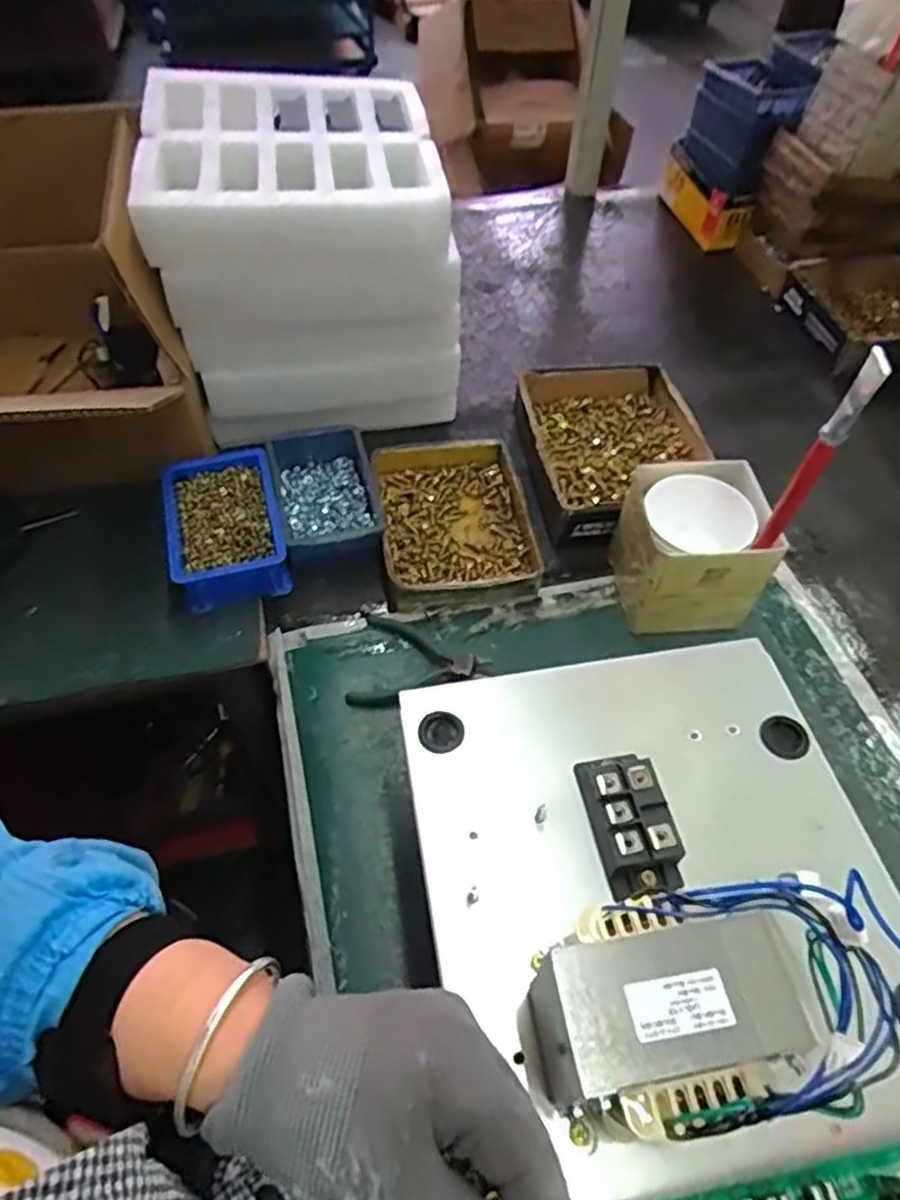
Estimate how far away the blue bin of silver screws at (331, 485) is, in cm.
68.1
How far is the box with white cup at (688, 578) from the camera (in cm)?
62.2
